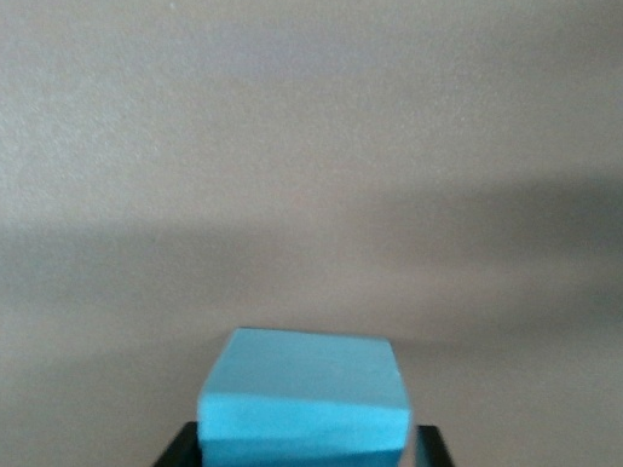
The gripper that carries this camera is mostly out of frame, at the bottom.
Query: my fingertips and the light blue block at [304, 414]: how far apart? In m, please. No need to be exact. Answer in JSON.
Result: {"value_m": 0.05}
